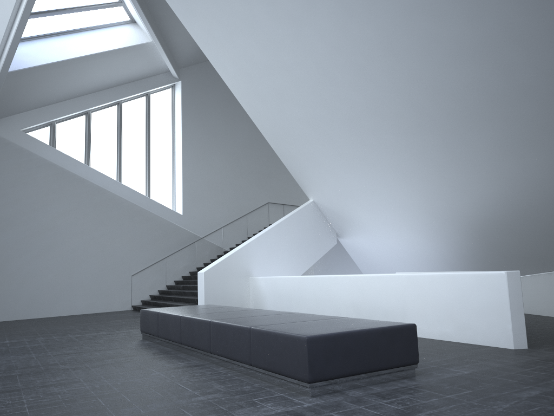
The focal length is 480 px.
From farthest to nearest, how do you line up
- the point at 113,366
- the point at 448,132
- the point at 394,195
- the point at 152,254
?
the point at 152,254 > the point at 394,195 > the point at 448,132 > the point at 113,366

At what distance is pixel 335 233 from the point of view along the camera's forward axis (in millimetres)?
18291

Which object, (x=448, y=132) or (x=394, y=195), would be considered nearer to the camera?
(x=448, y=132)

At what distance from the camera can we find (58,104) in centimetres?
1675

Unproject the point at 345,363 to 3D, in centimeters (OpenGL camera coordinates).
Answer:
(69, -154, -477)

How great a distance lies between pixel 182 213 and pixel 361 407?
16.7 m

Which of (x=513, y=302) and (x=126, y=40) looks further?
(x=126, y=40)

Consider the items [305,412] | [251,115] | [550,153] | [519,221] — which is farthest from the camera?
[251,115]

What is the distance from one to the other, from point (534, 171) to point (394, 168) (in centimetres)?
357

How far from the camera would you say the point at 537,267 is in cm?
1101

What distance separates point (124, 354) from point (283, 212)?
17.5 metres

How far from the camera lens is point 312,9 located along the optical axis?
8.93 metres

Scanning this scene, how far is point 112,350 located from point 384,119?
6.97 m

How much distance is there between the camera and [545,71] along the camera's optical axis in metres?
6.76

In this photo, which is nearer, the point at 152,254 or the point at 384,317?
the point at 384,317

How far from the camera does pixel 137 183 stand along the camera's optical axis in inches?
761

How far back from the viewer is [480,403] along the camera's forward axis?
4139 mm

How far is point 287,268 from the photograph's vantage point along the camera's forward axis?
1531cm

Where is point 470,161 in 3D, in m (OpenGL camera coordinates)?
(3.83, 0.92, -9.47)

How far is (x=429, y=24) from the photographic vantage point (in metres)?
7.44

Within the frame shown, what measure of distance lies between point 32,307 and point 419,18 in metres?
14.2

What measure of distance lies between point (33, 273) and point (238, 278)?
23.4 feet

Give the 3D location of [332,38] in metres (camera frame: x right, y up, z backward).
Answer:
(1.08, 3.26, -9.22)
